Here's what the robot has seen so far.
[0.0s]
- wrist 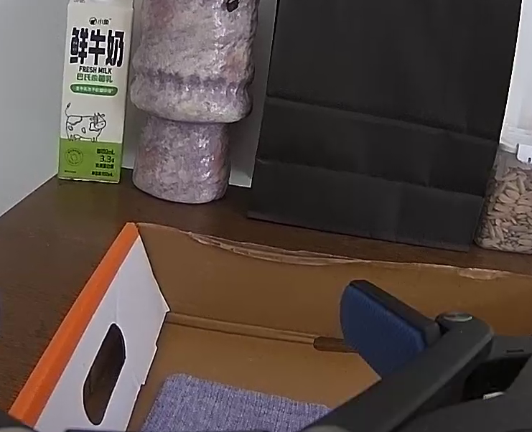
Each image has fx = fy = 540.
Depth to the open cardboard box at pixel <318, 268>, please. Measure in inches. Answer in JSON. {"answer_in": 13.8}
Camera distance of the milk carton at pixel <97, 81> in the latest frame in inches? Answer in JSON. {"answer_in": 21.6}
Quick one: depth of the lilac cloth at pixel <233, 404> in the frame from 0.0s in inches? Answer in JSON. {"answer_in": 11.5}
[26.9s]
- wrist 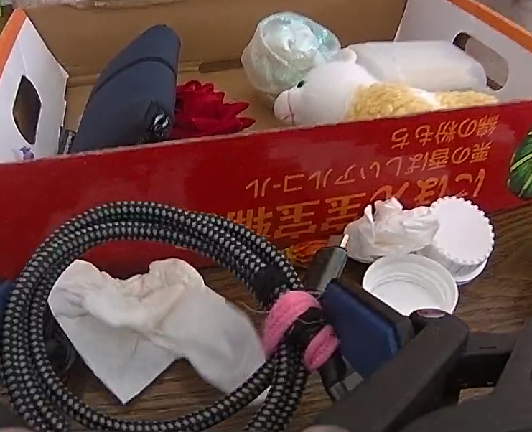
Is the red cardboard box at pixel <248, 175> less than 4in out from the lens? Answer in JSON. {"answer": false}
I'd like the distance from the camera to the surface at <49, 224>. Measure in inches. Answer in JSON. {"answer_in": 8.1}
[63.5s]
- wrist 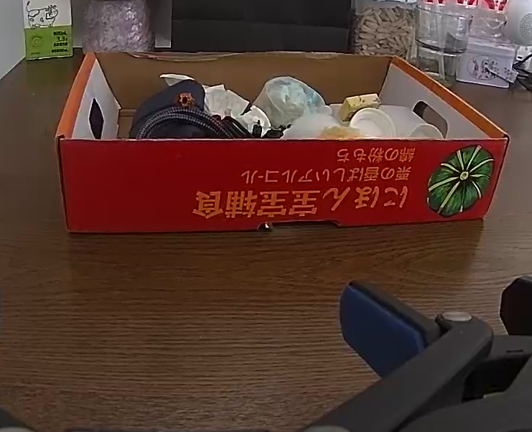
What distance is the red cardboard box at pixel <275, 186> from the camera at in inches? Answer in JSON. {"answer_in": 13.9}
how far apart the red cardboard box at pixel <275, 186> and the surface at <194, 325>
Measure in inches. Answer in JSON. {"answer_in": 4.3}
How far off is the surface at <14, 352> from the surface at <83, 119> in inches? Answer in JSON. {"answer_in": 7.9}
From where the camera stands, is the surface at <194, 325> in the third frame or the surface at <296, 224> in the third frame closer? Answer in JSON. {"answer": "surface at <194, 325> in the third frame"}
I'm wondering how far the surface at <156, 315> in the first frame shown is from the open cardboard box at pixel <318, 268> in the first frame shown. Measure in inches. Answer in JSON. {"answer_in": 4.3}
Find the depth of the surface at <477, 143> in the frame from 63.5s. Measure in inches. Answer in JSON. {"answer_in": 14.7}
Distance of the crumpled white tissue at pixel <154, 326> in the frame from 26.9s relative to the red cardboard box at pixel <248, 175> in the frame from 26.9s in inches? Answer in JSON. {"answer_in": 2.7}
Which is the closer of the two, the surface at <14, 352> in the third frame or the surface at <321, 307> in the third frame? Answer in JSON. {"answer": "surface at <14, 352> in the third frame"}
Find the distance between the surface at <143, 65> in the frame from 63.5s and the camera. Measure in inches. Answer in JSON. {"answer_in": 20.4}
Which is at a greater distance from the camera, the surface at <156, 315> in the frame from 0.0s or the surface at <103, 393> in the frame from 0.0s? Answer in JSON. {"answer": "surface at <156, 315> in the frame from 0.0s"}
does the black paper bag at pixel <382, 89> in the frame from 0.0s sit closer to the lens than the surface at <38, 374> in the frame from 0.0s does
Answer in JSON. {"answer": false}
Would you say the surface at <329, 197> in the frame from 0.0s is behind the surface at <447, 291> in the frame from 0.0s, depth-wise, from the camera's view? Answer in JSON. {"answer": true}
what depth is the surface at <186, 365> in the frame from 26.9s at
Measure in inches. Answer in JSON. {"answer_in": 8.1}
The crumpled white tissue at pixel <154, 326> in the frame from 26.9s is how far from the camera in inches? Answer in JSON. {"answer_in": 7.8}
